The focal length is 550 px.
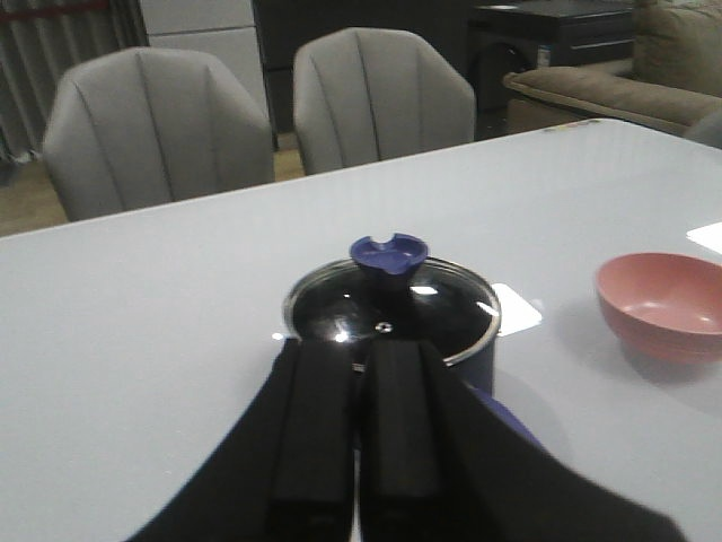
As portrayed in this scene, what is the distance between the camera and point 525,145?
1.036m

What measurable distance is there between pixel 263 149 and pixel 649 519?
127.7 centimetres

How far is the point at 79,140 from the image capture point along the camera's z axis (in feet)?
3.859

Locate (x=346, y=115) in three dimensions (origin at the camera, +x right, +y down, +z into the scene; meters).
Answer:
(-0.038, -0.330, 1.403)

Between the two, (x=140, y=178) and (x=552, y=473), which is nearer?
(x=552, y=473)

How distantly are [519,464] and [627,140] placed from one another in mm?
1082

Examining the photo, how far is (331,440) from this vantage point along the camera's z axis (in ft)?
0.266

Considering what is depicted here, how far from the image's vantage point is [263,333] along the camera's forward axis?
1.849 feet

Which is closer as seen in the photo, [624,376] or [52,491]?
[52,491]

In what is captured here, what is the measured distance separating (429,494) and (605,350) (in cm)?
48.3

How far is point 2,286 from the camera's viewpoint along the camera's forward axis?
2.245ft

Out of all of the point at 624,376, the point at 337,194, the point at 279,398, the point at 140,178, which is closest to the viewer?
the point at 279,398

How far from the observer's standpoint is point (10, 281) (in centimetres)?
69.4

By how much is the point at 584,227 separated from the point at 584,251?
69 mm

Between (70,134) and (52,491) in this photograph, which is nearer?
(52,491)

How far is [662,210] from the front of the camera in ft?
2.489

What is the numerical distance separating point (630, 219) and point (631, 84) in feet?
3.486

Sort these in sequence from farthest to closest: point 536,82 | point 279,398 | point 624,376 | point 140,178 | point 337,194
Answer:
point 536,82, point 140,178, point 337,194, point 624,376, point 279,398

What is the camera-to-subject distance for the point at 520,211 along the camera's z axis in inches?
30.82

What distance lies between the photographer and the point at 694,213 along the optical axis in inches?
29.23

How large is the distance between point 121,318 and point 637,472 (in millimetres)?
510

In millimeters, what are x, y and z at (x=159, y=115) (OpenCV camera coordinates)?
(-473, -304, 1301)

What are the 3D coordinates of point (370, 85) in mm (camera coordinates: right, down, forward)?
(22, -414, 1431)
